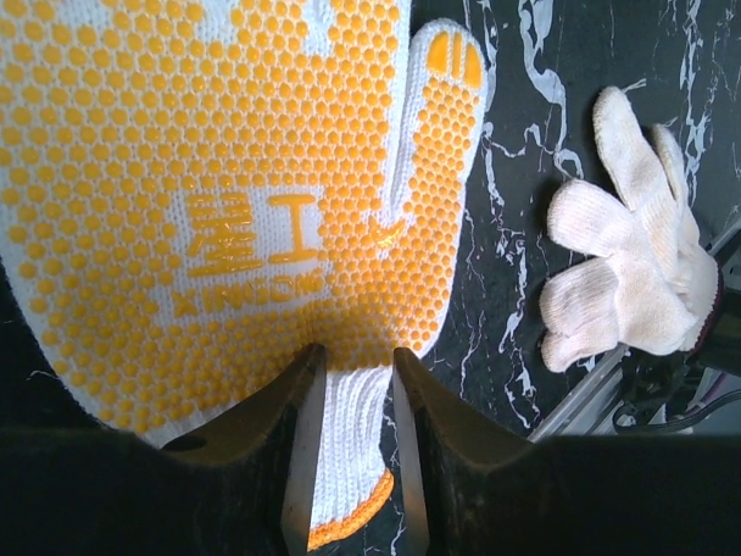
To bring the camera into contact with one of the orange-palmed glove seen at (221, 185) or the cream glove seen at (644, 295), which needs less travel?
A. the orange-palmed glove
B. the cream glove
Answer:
A.
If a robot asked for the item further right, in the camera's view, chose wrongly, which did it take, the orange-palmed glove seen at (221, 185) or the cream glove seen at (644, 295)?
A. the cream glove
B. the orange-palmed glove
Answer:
B.
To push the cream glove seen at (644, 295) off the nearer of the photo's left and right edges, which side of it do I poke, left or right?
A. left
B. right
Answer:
A.
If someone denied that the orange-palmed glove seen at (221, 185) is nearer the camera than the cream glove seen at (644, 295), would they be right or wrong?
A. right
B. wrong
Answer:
B.
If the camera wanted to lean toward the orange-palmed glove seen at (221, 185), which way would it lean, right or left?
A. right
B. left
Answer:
B.
